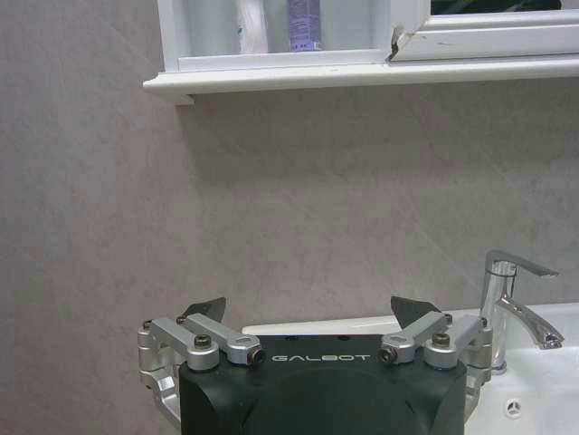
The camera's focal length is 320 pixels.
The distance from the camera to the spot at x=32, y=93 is 46 centimeters.
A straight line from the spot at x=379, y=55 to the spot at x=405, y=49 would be 3 centimeters long.
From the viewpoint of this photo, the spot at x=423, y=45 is 37 centimeters away.
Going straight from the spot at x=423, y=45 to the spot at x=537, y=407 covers 53 centimeters.
